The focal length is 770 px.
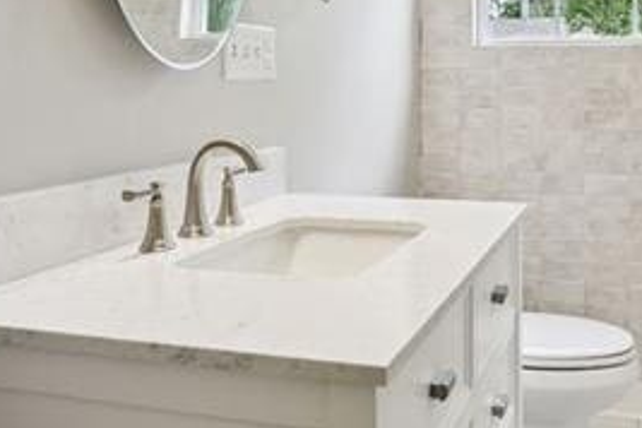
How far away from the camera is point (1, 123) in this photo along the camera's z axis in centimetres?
106

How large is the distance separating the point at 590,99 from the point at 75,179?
1869 millimetres

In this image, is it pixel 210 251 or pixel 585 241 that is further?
pixel 585 241

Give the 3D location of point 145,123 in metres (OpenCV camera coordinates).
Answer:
(-0.29, -0.16, 1.35)

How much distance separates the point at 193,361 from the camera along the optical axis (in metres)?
0.80

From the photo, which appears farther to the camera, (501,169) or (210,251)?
(501,169)

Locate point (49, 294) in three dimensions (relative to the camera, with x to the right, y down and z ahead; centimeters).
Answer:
(-32, 9, 100)

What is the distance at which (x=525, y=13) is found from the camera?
2.64 m

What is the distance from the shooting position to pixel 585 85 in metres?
2.51

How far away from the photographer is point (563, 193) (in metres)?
2.61

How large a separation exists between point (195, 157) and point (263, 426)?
2.15ft

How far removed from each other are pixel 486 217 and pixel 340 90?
838 mm

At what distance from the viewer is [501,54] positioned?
104 inches

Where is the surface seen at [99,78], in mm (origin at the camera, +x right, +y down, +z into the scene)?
(-335, -215, 1226)

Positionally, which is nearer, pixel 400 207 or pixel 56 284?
pixel 56 284

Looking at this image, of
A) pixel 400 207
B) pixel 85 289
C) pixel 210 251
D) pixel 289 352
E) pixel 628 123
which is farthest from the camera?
pixel 628 123

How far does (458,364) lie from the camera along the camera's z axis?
3.50ft

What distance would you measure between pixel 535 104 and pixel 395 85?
0.51 metres

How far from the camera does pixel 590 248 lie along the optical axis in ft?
8.50

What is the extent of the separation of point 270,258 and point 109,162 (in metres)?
0.34

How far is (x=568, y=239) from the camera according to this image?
2.62 meters

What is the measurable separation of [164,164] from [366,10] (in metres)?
1.07

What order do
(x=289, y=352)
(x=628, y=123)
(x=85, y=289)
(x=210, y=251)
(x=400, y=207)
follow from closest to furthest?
1. (x=289, y=352)
2. (x=85, y=289)
3. (x=210, y=251)
4. (x=400, y=207)
5. (x=628, y=123)
